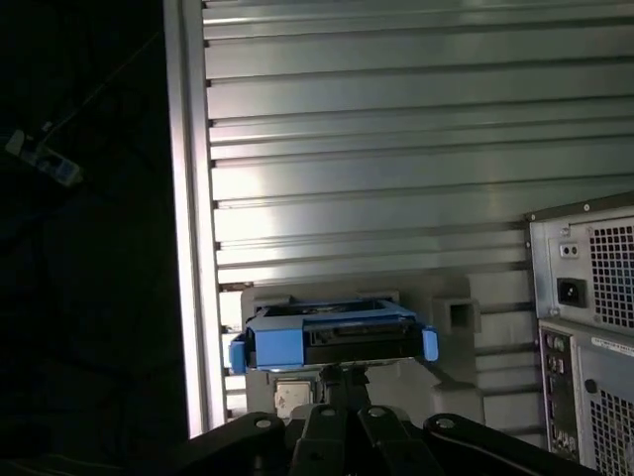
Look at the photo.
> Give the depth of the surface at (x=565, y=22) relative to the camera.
388 millimeters
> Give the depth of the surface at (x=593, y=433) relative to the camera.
301 millimeters
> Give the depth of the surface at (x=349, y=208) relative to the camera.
376 millimeters
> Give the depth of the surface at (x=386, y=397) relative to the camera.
361 millimeters
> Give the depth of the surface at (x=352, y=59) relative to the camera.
381 millimeters
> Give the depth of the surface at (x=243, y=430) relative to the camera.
104 millimeters
